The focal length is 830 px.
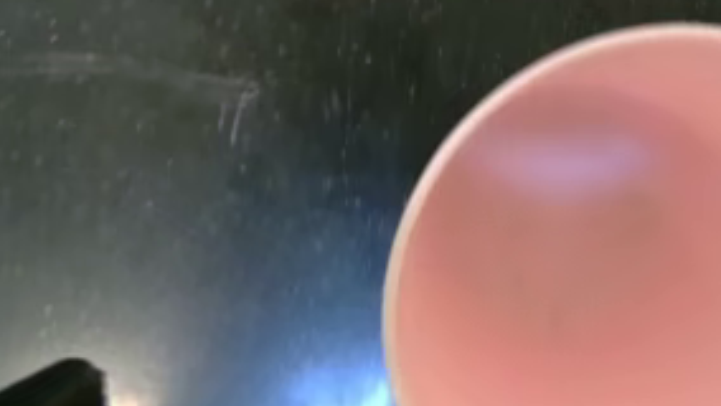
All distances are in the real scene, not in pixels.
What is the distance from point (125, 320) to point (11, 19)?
2.75 inches

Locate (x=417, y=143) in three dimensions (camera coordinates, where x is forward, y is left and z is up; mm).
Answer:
(188, -13, 14)

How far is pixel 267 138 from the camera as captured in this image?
0.610 feet

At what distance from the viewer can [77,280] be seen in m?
0.187

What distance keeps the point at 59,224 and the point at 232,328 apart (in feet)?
0.145

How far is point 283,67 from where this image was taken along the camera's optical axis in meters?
0.184

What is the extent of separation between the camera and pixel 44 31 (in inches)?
7.11

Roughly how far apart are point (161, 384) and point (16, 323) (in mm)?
34

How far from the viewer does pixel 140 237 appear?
18.7 cm

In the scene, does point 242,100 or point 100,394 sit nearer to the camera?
point 100,394

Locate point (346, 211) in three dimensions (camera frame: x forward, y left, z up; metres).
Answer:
(0.189, 0.003, -0.002)

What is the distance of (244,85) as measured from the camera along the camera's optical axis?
18.4cm

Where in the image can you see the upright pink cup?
[671, 303]

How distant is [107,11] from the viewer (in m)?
0.181

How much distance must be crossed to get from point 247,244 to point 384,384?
4.6cm

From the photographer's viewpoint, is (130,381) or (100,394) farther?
(130,381)

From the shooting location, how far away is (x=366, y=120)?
18.6cm
